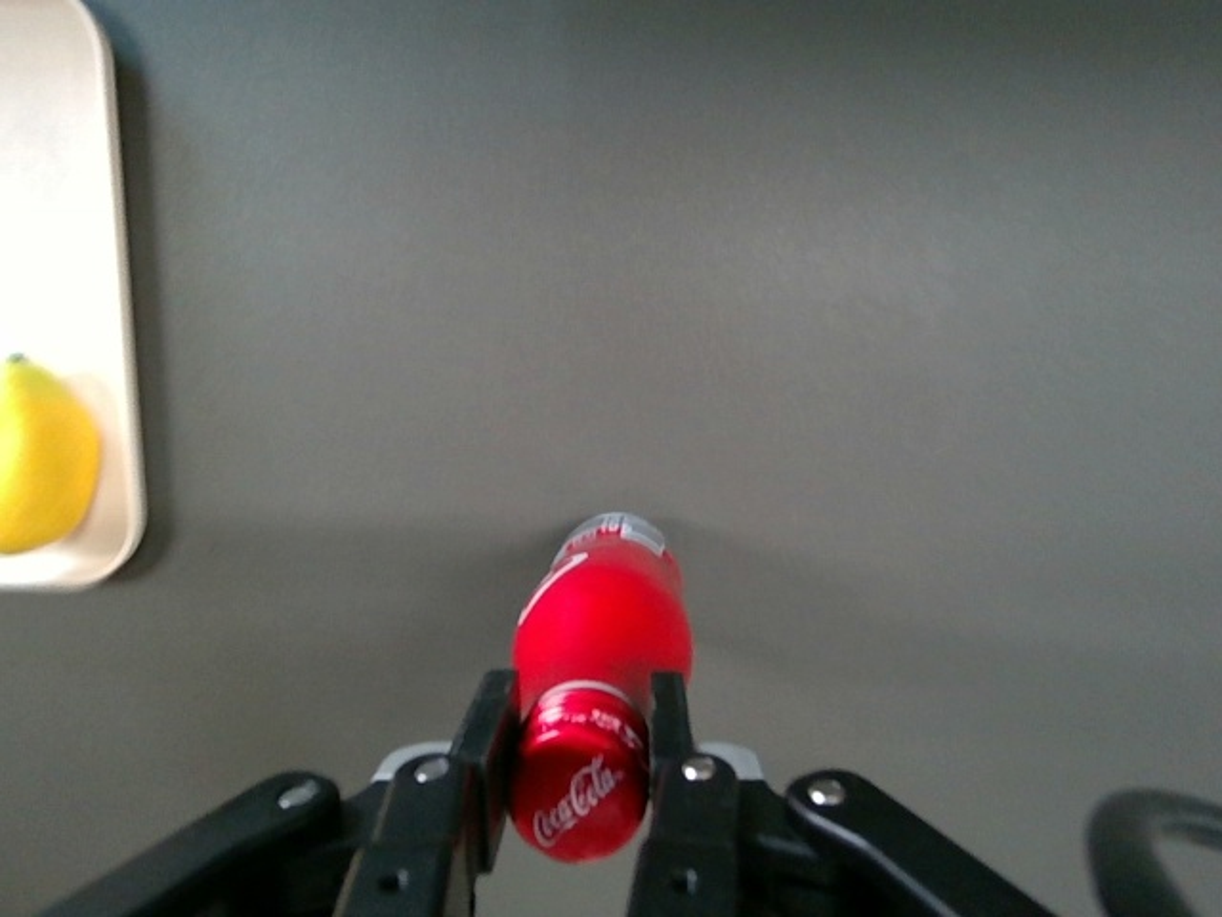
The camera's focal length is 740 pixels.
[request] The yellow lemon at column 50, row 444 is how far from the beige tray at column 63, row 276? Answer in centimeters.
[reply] about 8.0 cm
